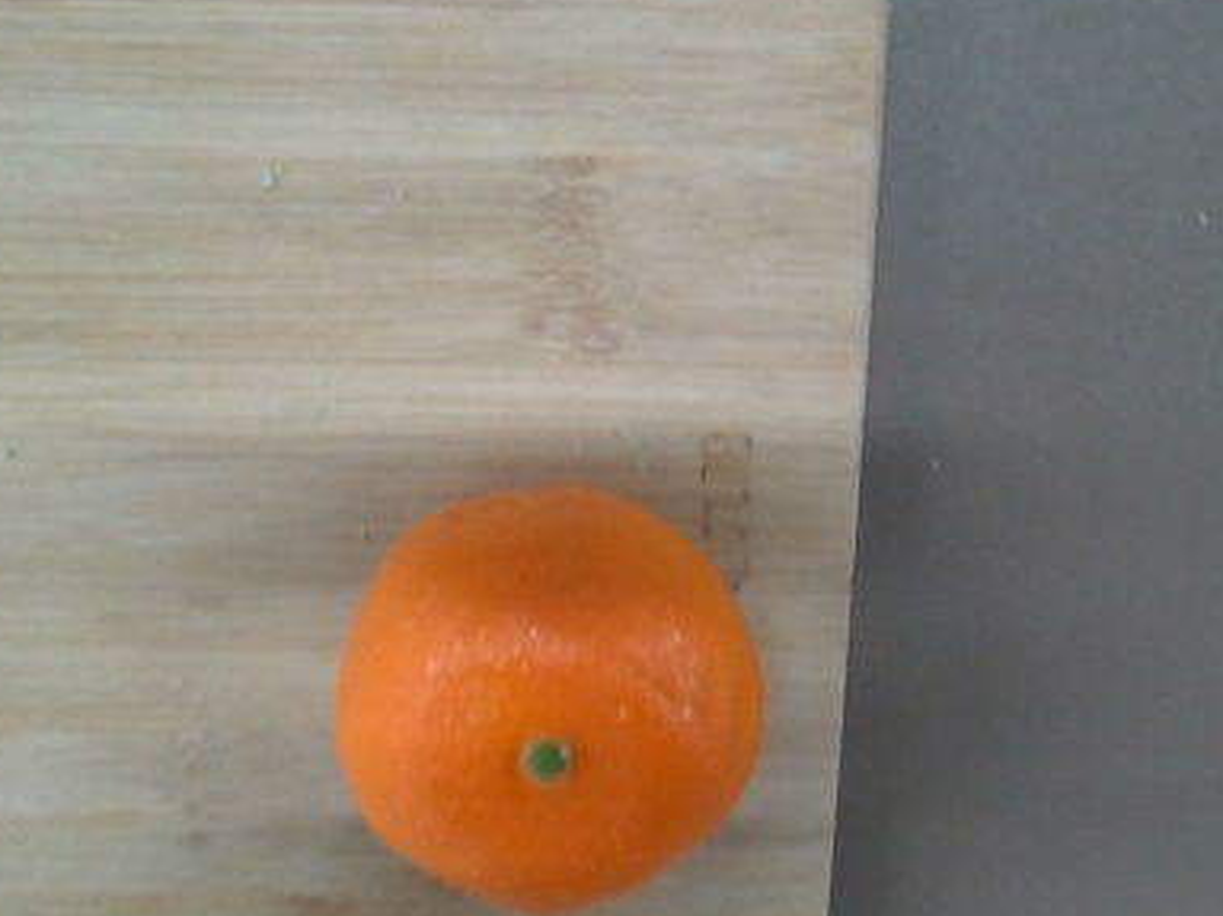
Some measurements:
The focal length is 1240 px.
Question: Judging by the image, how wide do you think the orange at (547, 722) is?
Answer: 71 mm, roughly.

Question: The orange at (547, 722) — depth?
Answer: It's 192 mm away.

